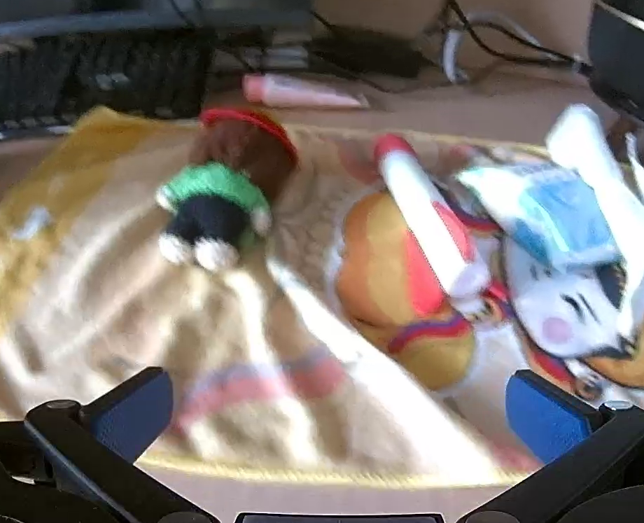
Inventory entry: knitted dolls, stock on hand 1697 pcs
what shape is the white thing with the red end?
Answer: It's a long, roughly cylindrical tube.
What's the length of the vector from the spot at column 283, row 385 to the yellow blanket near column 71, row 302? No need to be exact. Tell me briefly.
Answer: Roughly 15 centimeters in a straight line.
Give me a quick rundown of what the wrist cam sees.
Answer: A cartoon-print cloth is spread over a desk, with a small knitted doll, a white tube with a red end and a blue-and-white packet on it. Behind it are a black keyboard, a pink-and-white tube and some cables. Two gripper fingers with blue pads show at the bottom corners.
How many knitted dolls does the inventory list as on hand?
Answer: The inventory lists 1697 pcs on hand.
